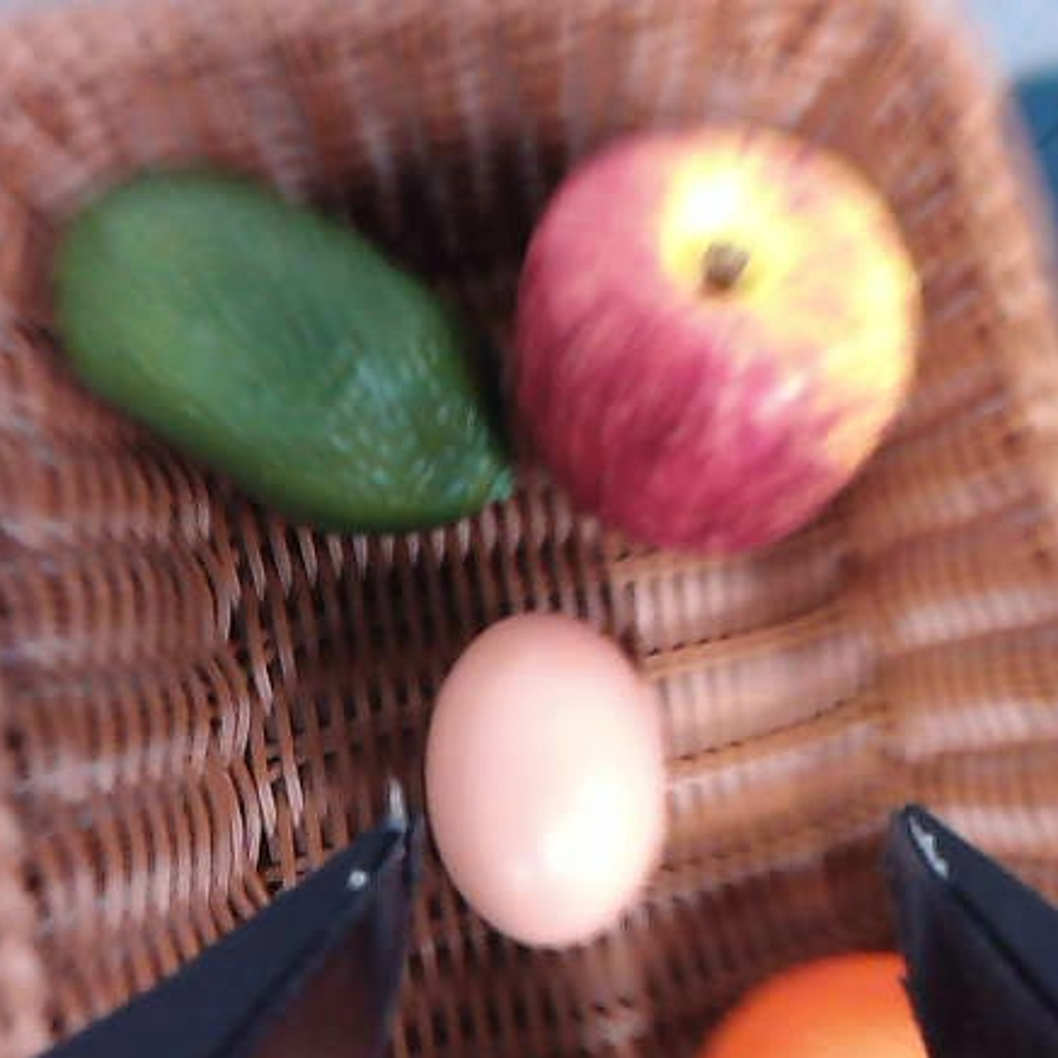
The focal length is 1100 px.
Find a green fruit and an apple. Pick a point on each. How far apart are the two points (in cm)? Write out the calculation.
Green fruit: pixel (243, 325), depth ≈ 18.0 cm
Apple: pixel (717, 303), depth ≈ 17.4 cm
Offset across the image ≈ 7.7 cm
Depth offset = 18.0 - 17.4 = 0.6 cm
Straight-line distance = √(offset across the image² + depth offset²) = √(7.7² + 0.6²) = 7.7 cm
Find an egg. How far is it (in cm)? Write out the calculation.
Location: (545, 773)
Edge pixels: (545, 616), (545, 945)
Apparent size = 945 - 616 = 329 px
True size ≈ 6.0 cm
Depth = focal length · true size / apparent size = 1100 · 6.0 / 329 = 20.1 cm
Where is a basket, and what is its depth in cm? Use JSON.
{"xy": [180, 683], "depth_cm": 20.8}
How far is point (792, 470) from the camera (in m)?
0.184
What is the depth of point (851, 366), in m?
0.179
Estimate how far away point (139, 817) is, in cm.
19.1
